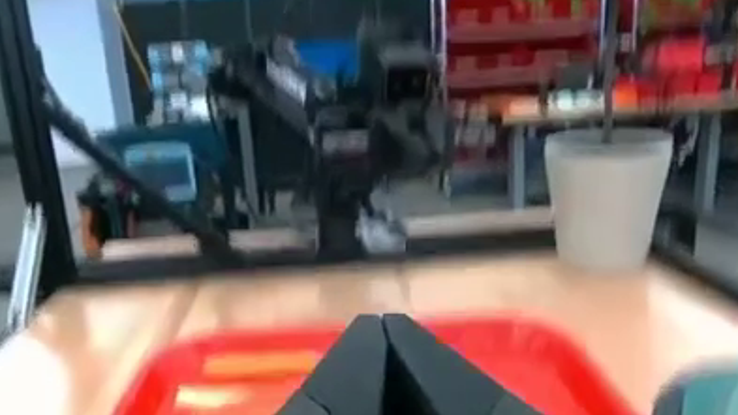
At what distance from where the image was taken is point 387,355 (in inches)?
3.41

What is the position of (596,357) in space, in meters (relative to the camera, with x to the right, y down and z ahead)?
(0.177, 0.118, 0.487)

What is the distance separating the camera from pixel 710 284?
23.90 inches

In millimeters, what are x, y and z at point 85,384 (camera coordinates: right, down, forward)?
(-227, 141, 463)

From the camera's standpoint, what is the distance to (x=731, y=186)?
414.3 centimetres

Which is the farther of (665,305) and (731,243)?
(731,243)

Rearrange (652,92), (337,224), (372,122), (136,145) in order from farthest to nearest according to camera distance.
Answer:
(652,92) > (136,145) > (337,224) > (372,122)

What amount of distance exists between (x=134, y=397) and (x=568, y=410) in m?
0.297

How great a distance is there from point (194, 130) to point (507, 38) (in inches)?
81.45

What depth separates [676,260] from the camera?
66.1 cm

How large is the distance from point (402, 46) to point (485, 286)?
0.848 ft

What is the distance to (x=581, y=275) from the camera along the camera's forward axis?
663 millimetres

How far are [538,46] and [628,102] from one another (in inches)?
36.82

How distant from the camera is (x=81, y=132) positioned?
0.650 meters

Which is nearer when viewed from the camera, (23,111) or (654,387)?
(654,387)

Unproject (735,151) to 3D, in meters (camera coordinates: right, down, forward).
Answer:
(2.182, -0.333, 3.842)

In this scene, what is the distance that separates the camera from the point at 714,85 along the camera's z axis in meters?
3.189

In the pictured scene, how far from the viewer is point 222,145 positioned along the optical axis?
2.732 m

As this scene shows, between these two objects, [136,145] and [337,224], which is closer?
[337,224]

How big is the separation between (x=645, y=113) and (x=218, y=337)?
3.122m

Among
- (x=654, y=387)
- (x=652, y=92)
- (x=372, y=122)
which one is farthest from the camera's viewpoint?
(x=652, y=92)

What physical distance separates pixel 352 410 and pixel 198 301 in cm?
59.3

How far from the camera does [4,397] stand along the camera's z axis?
1.447ft
